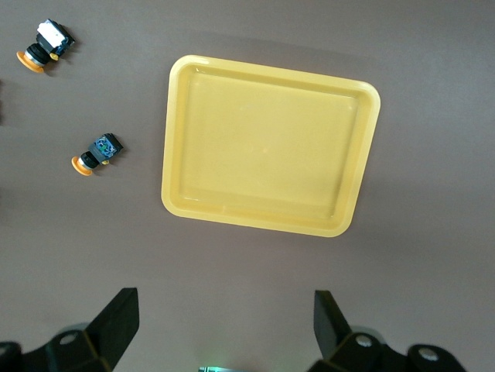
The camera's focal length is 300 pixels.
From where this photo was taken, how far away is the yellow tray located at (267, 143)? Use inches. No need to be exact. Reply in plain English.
The yellow tray located at (267, 143) has a depth from the camera of 20 inches.
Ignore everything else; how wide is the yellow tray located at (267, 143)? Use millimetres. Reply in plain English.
In reality, the yellow tray located at (267, 143) is 334 millimetres wide.
